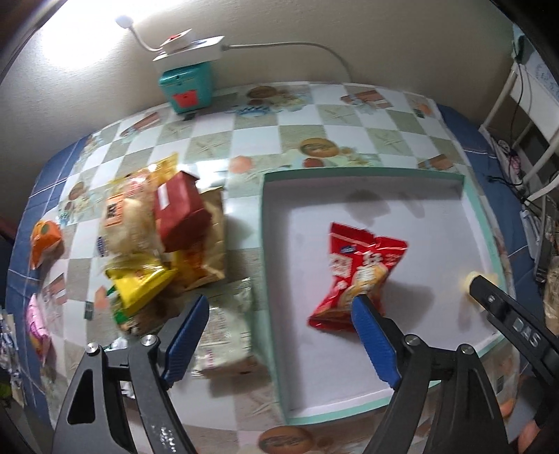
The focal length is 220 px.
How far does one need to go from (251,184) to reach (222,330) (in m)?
0.160

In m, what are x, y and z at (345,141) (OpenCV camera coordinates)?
(0.093, -0.139, 0.269)

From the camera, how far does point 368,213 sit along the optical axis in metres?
0.222

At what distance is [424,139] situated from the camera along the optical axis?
0.908ft

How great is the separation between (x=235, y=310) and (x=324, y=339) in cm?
8.3

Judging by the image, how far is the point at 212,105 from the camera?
1.040 ft

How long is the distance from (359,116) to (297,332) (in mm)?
331

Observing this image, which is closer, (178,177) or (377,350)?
(377,350)

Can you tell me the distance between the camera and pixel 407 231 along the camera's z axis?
0.699 ft

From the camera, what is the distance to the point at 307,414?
0.456 feet

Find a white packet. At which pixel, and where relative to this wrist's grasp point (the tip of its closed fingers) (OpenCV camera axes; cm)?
[223,331], offset (-4.5, 4.2, 3.3)

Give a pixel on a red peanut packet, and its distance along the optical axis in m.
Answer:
(359, 272), 0.161 m

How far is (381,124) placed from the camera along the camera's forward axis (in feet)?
0.940

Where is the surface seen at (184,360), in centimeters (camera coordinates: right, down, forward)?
(-3.9, 5.0, 7.3)

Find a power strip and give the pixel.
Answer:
(195, 52)

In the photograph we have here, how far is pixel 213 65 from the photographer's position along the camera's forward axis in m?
0.288

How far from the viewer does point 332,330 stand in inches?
6.97

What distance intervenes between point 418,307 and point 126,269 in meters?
0.292

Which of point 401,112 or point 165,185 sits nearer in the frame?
point 165,185

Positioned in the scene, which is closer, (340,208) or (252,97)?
(340,208)
